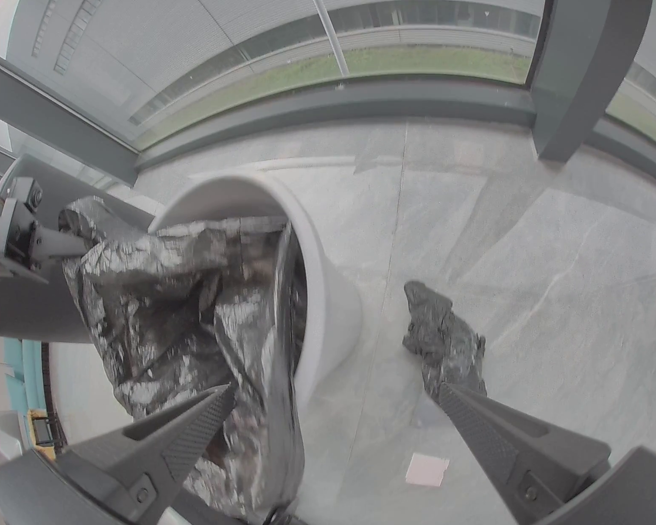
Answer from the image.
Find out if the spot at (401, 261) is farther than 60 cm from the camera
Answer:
No.
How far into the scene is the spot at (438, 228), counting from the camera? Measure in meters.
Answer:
Around 0.316 m.
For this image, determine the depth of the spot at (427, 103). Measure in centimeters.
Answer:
Around 33.9 cm.
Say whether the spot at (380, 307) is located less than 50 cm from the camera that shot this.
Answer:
Yes.
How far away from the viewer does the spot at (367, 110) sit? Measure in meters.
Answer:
Around 0.397 m.
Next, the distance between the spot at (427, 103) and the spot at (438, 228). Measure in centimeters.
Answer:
Around 24.5 cm.
